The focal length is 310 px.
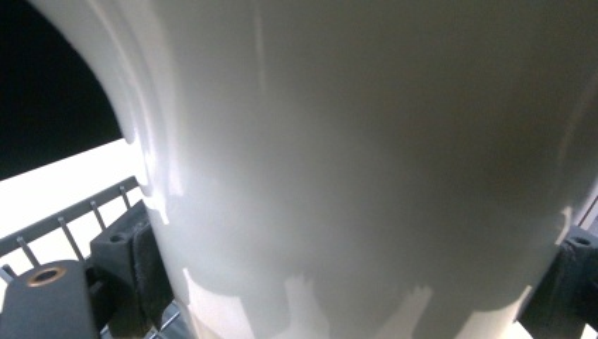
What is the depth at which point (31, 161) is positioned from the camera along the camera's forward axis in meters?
0.433

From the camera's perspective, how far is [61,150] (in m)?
0.462

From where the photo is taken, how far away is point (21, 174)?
0.418 metres

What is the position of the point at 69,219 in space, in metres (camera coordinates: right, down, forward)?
(-0.141, 0.031, 0.187)

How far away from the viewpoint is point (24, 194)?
371mm

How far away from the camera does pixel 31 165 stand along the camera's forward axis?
17.04 inches

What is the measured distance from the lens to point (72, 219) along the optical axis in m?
0.188

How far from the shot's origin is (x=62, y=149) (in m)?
0.463

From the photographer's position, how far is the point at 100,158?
45.2 cm

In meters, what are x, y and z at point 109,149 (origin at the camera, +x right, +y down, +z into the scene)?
(-0.298, -0.032, 0.480)

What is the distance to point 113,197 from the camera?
0.678 ft
